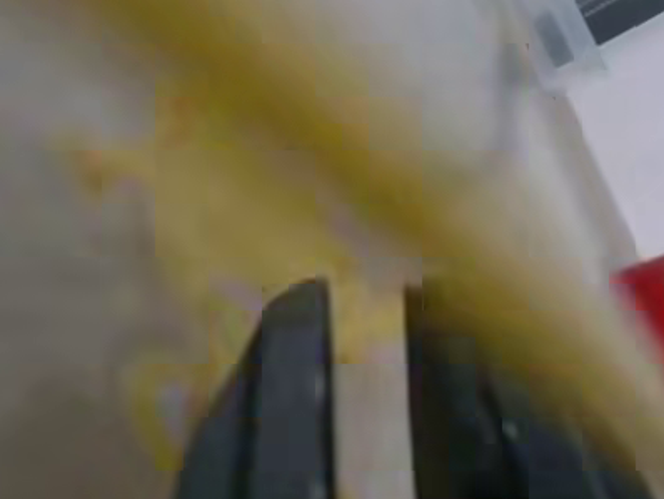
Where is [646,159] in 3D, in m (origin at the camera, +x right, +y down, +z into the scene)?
(0.336, -0.097, 0.713)

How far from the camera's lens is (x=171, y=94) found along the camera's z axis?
138mm

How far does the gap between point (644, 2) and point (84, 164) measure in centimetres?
73.1

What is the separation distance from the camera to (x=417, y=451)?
7.9cm

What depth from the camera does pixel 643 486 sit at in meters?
0.068

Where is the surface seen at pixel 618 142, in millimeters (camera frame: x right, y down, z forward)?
(312, -117, 726)

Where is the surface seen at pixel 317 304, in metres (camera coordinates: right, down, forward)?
(-0.002, 0.007, 0.083)

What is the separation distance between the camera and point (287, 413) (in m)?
0.065

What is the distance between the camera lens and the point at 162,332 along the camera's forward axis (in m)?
0.106

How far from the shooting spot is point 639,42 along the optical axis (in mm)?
715

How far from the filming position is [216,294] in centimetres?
11.8

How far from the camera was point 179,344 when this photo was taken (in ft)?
0.352

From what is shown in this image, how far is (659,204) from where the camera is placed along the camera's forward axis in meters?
0.706
